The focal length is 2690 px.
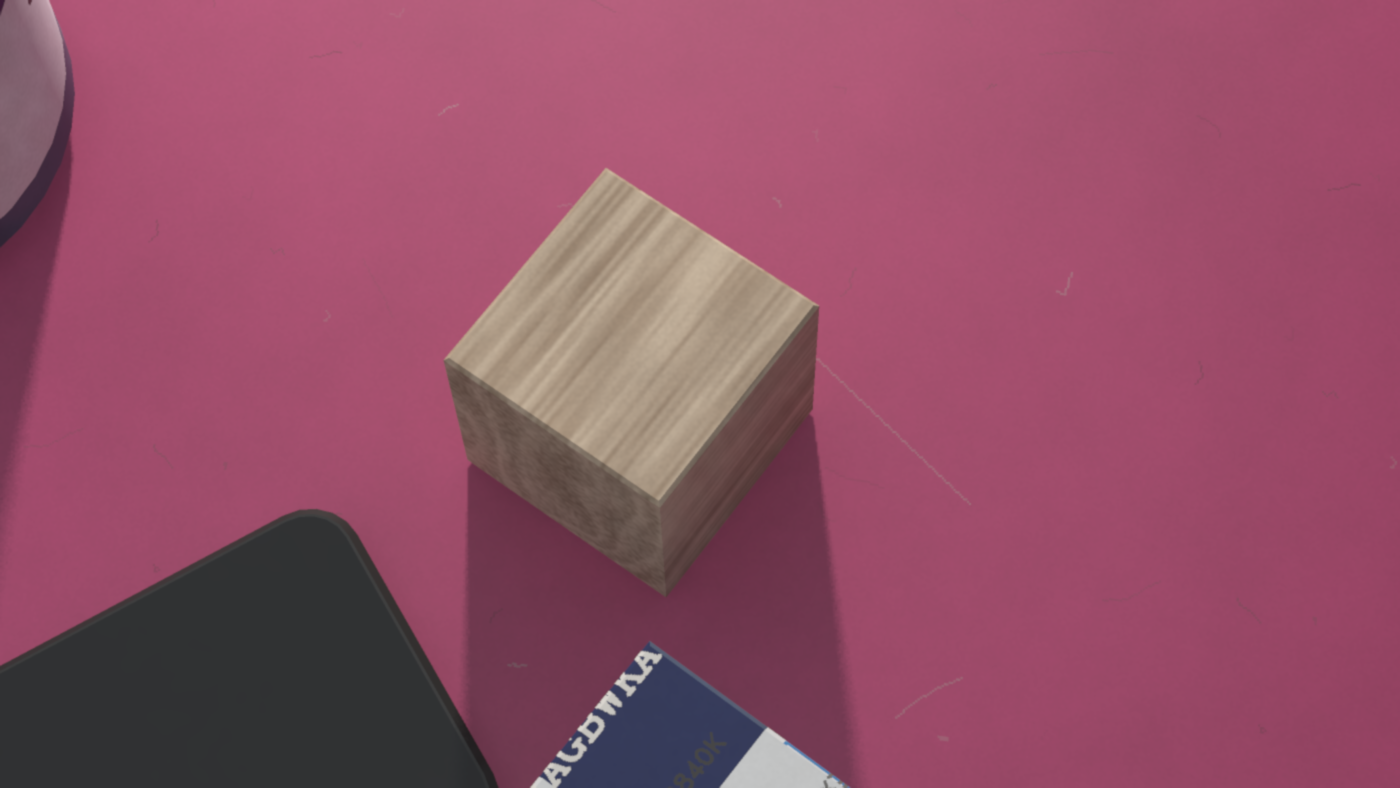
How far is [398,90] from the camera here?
50.4cm

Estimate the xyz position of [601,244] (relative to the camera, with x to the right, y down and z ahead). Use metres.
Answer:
(-0.016, -0.025, 0.442)

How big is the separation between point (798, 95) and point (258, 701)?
5.95 inches

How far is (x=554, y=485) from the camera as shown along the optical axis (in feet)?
1.480

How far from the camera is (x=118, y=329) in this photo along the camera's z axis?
0.485 metres

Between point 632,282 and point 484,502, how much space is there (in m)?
0.056

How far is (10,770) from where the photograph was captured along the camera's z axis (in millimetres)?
443

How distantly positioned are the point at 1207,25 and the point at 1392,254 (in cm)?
5.7

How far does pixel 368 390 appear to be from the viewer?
479mm

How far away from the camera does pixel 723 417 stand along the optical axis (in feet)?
1.407

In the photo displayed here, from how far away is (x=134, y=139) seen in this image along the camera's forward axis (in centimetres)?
50.1

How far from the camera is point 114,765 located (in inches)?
17.46

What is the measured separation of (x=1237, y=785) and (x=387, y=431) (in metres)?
0.159

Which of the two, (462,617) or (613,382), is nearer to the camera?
(613,382)

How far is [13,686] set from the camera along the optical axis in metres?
0.449

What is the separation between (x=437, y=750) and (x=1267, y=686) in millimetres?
140

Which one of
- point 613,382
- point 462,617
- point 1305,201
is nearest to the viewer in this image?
point 613,382

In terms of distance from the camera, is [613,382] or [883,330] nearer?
[613,382]

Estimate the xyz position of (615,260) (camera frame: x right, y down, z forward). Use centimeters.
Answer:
(-1.4, -2.2, 44.0)

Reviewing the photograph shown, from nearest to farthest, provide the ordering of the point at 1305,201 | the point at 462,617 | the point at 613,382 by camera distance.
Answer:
the point at 613,382 → the point at 462,617 → the point at 1305,201

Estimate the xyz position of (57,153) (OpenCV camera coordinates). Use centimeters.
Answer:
(-11.7, -4.4, 48.9)

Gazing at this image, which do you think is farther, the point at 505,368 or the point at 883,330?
the point at 883,330

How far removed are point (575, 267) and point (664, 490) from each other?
0.042m
